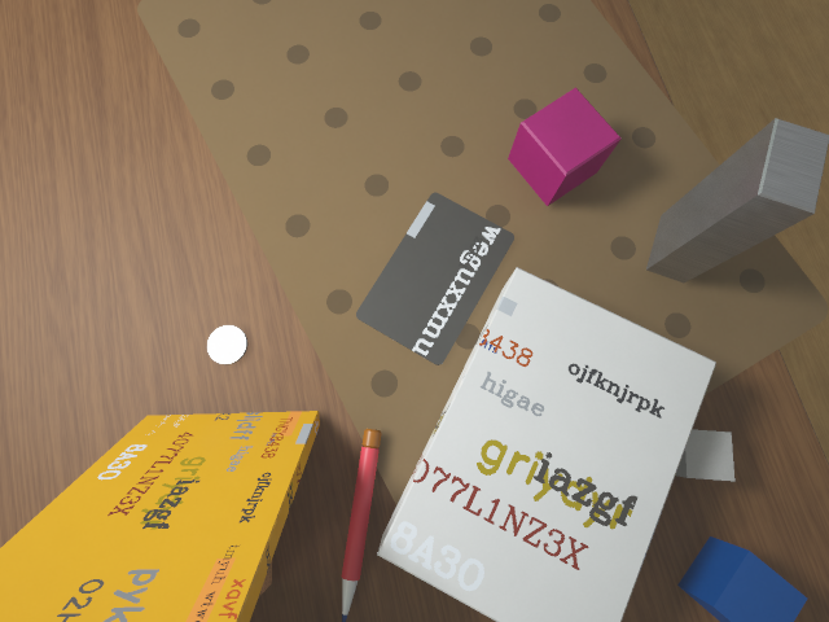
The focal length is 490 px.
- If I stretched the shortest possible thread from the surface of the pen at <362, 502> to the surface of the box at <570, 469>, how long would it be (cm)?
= 0.8
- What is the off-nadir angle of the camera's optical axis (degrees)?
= 13
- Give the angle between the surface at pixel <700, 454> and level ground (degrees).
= 0
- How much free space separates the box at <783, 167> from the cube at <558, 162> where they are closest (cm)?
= 4.3
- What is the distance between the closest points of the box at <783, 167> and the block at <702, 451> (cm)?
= 7.9
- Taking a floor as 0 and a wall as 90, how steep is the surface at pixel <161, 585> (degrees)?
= 62
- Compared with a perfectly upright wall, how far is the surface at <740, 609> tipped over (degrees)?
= 90
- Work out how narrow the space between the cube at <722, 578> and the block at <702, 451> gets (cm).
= 2.8
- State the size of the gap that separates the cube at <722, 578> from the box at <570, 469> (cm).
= 3.8
